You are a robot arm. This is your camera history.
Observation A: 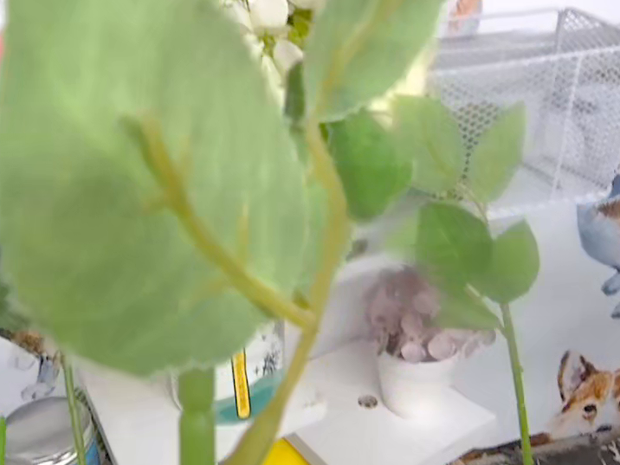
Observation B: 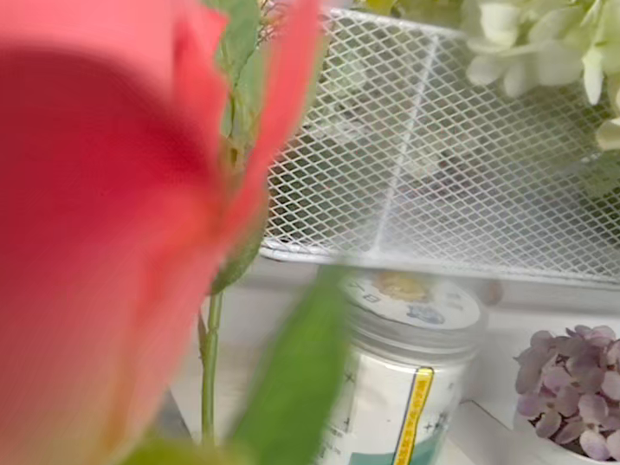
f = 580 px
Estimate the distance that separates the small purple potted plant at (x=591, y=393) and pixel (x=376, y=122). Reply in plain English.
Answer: The vector from the small purple potted plant at (x=591, y=393) to pixel (x=376, y=122) has a length of 226mm.
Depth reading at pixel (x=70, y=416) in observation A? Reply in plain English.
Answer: Seen from the camera, pixel (x=70, y=416) in observation A lies at a depth of 343mm.
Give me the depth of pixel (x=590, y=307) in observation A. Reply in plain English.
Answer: The z-distance from the camera to pixel (x=590, y=307) in observation A is 697mm.
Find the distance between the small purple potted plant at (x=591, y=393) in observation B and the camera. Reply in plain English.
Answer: From where the picture was taken, the small purple potted plant at (x=591, y=393) in observation B is about 387mm away.
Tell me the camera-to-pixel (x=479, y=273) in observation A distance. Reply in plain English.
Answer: Measured from the camera, pixel (x=479, y=273) in observation A is 356mm away.
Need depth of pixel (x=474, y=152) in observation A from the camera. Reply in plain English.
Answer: The range from the camera to pixel (x=474, y=152) in observation A is 339mm.
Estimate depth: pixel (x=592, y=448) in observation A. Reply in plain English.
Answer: The distance from the camera to pixel (x=592, y=448) in observation A is 720mm.
